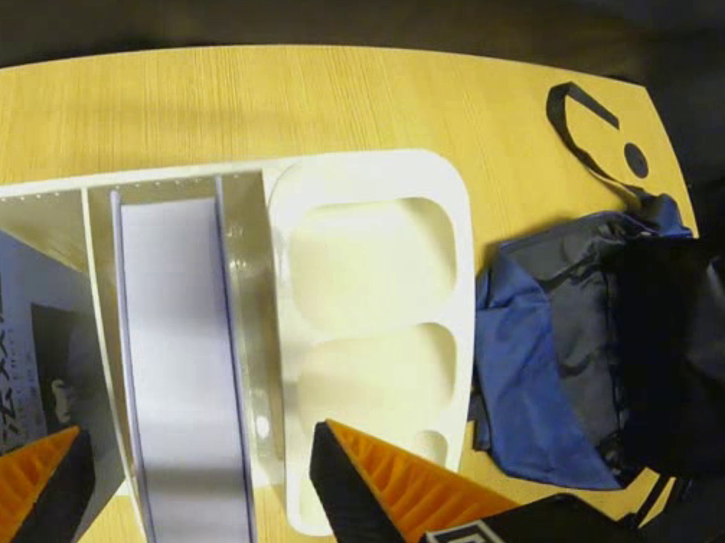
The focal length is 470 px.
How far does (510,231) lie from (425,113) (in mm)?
167

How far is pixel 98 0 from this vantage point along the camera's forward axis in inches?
11.29

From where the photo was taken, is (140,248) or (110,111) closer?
(140,248)

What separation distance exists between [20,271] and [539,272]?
420 millimetres

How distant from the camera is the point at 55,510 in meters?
0.092

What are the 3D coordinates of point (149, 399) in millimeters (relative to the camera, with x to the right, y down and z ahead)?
(-62, 46, 125)

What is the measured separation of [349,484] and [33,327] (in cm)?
15.3

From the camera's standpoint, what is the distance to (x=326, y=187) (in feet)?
0.676

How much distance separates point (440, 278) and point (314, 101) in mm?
293

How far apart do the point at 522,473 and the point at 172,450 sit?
415 mm

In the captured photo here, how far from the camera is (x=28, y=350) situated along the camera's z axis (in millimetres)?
154

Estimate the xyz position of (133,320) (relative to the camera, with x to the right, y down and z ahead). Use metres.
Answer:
(-0.068, 0.018, 0.126)

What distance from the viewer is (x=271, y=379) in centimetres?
22.7

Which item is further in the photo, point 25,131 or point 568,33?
point 568,33

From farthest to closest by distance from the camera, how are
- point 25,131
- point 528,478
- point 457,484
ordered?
point 528,478
point 25,131
point 457,484

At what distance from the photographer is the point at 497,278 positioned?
428mm

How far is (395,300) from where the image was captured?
0.743ft

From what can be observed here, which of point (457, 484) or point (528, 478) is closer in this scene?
point (457, 484)

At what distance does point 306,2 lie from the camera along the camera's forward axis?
0.364m

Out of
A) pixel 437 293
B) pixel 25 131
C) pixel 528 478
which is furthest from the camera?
pixel 528 478

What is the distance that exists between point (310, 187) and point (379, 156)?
0.038 meters

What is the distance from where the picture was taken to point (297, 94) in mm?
433

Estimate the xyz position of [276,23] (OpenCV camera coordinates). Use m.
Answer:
(-0.068, -0.279, 0.394)
